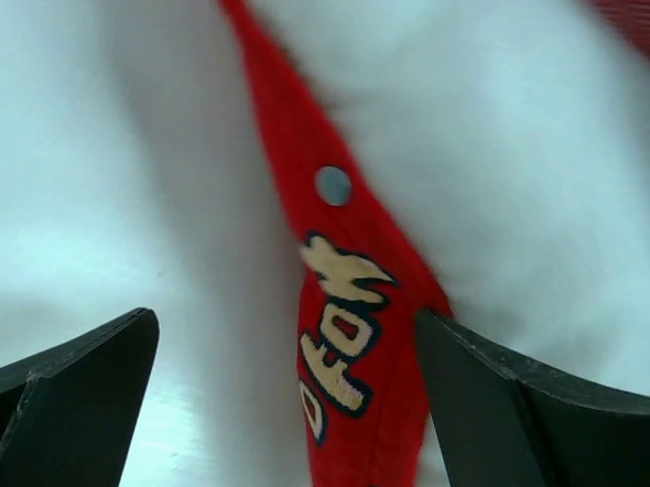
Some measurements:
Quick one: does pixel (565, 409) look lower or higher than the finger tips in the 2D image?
lower
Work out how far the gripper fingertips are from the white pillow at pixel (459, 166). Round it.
approximately 0.08m
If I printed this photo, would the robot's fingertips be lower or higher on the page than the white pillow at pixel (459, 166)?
lower
